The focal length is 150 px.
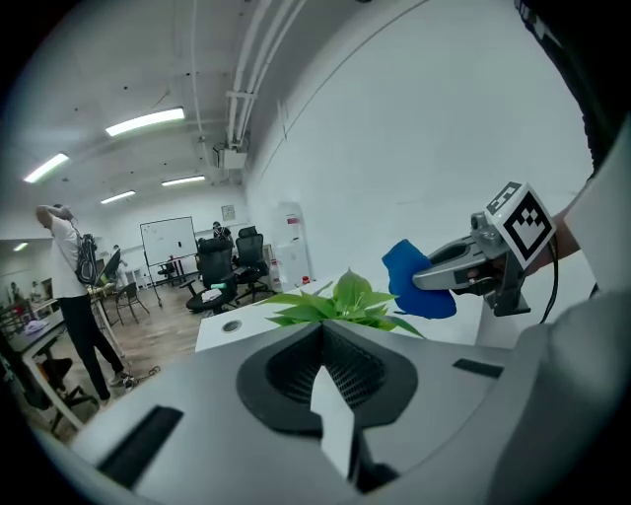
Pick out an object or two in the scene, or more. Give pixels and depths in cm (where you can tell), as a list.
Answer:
- cloth (402, 264): 21.3 cm
- leaves (340, 304)

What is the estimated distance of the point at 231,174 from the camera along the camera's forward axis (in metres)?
3.26

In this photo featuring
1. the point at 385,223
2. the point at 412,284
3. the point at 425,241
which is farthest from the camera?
the point at 385,223

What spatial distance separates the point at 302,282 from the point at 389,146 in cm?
143.7

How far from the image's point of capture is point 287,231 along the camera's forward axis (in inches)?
62.15

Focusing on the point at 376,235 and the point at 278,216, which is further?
the point at 278,216

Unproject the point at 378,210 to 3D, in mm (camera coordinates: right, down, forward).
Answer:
(340, -223, 798)

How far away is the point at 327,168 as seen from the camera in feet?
3.44

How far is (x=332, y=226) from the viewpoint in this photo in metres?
1.16

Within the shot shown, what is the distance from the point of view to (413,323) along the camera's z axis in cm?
35.3

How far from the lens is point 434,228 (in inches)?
22.35

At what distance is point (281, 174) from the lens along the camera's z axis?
1747mm

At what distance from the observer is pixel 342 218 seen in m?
1.05

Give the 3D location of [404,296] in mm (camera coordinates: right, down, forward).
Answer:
(132, 71, 204)

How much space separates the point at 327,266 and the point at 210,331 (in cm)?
105.3

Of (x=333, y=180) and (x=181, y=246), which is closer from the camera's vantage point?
(x=333, y=180)

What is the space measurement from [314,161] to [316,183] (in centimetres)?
20.0

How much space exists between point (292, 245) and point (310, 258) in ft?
0.79
